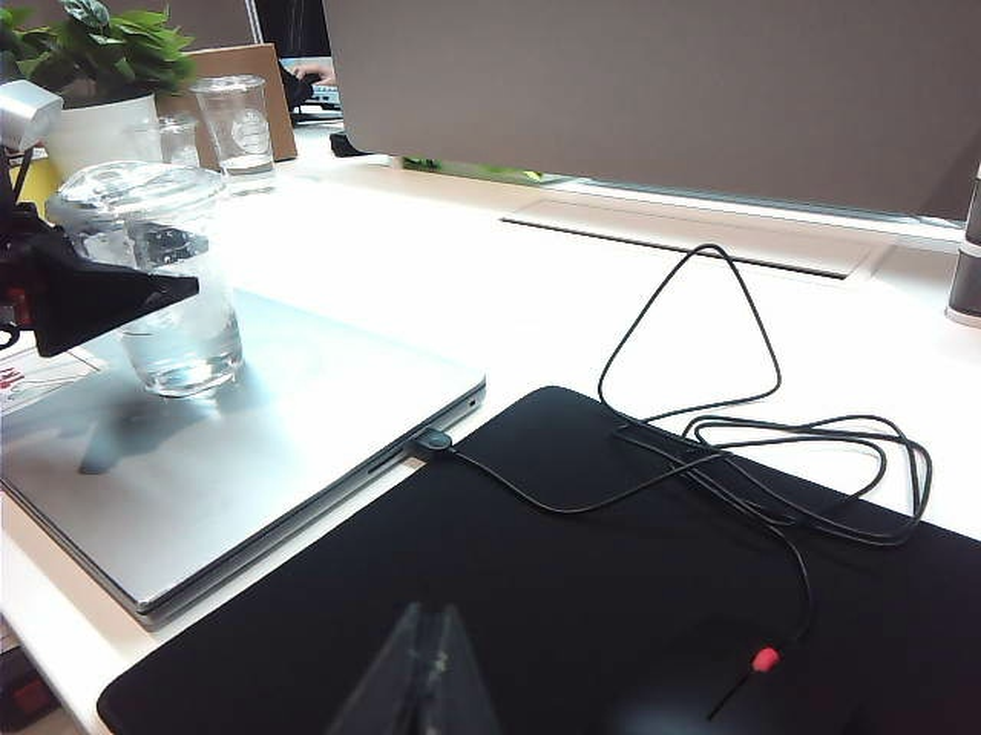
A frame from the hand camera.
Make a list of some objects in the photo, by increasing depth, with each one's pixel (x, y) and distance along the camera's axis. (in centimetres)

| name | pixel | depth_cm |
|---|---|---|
| black desk mat | [560, 614] | 28.6 |
| silver laptop | [161, 501] | 35.1 |
| black cable | [701, 455] | 37.5 |
| green potted plant | [108, 69] | 80.3 |
| brown cardboard box | [261, 60] | 105.4 |
| silver laptop | [322, 94] | 159.2 |

